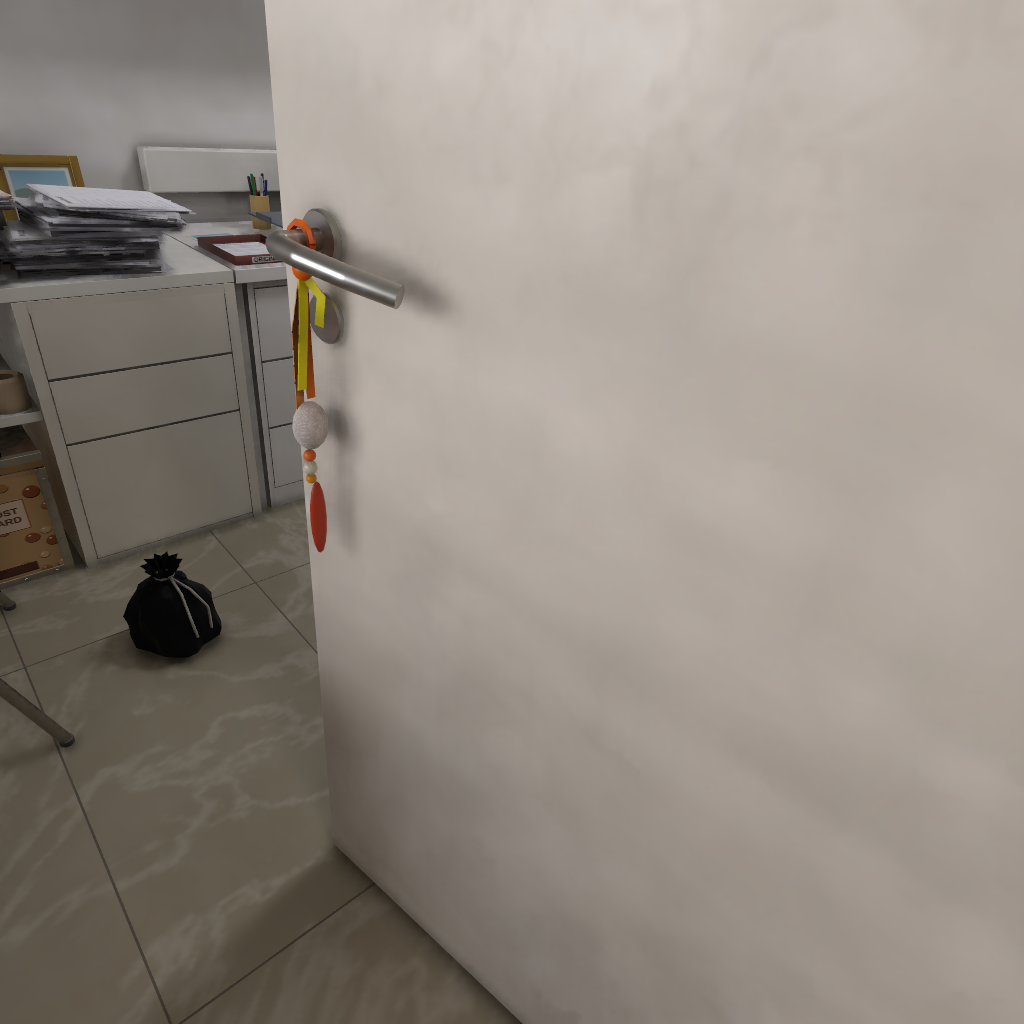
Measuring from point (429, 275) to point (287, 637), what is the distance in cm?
131.5

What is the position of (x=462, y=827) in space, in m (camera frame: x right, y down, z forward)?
(-0.067, 0.428, 0.926)

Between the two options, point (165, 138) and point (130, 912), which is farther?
point (165, 138)

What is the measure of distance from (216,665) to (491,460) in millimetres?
1249

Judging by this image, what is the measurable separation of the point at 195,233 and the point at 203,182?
0.186 metres

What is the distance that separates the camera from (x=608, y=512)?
0.573 m

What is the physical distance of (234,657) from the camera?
5.353 ft

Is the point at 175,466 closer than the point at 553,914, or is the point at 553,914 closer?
the point at 553,914

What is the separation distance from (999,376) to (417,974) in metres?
1.155

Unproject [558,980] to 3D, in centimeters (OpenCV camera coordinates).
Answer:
(6.2, 62.8, 91.6)

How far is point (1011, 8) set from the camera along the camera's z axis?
31.7 cm

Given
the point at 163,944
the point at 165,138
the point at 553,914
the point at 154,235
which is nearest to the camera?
the point at 553,914

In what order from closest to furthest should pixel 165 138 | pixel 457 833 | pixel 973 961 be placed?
pixel 973 961 → pixel 457 833 → pixel 165 138

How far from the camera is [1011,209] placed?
0.343m

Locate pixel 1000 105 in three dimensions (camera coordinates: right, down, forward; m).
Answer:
(0.237, -0.197, 0.331)

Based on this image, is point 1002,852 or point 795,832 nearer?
point 1002,852

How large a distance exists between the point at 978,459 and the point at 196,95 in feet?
8.004

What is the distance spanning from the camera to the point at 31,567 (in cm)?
178.8

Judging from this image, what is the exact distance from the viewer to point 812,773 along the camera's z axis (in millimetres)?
541

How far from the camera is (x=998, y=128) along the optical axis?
335mm

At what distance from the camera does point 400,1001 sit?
1.051m

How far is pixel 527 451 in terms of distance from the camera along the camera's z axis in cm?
60.4

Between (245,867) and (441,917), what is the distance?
383 millimetres
